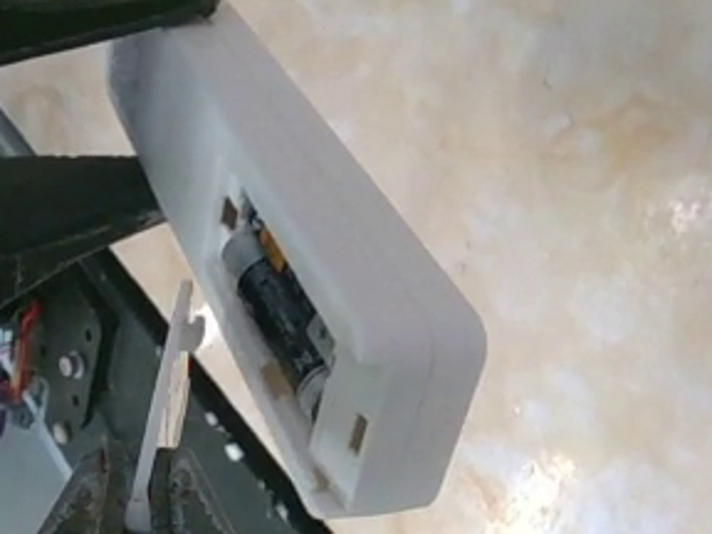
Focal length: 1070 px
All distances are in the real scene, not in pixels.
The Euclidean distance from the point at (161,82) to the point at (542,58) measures 10.9cm.
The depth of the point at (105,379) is 49.3cm.
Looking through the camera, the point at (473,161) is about 30.3cm away.
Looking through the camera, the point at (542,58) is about 28.2cm away.
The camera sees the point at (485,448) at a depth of 31.3cm.
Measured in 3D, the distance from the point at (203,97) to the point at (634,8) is 11.4cm.
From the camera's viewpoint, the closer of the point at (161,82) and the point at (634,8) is the point at (161,82).
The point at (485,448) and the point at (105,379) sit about 23.7cm from each other.
